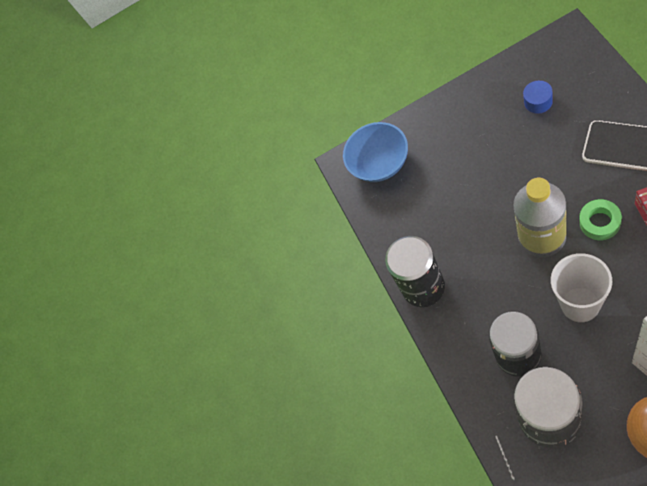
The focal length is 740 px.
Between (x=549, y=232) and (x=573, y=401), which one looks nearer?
(x=573, y=401)

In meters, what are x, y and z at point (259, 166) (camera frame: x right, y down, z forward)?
(-0.197, -0.234, 2.263)

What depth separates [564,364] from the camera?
1.017m

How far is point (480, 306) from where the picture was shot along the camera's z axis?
1.085 m

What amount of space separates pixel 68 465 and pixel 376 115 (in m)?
1.329

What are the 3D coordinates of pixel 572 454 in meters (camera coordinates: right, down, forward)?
(0.326, 0.277, 0.968)

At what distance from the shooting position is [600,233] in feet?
3.466

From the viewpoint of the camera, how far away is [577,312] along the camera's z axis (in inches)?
38.43

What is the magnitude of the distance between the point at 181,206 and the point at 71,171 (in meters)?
0.469

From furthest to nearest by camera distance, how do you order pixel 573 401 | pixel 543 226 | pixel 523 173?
1. pixel 523 173
2. pixel 543 226
3. pixel 573 401

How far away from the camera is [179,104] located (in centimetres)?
246.2

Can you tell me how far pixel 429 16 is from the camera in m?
2.304

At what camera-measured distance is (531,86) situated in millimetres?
1178

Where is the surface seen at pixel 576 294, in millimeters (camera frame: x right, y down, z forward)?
(358, 73, 1047)

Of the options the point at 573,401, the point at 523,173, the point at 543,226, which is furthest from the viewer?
the point at 523,173

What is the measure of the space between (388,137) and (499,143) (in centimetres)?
18.1

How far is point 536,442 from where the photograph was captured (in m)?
0.968

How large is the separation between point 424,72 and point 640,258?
4.276 ft

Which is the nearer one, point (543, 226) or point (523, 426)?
point (523, 426)

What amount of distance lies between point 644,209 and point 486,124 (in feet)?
0.949

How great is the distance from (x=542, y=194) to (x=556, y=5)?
1435mm

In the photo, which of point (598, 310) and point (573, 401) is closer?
point (573, 401)

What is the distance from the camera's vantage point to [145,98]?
2520 mm
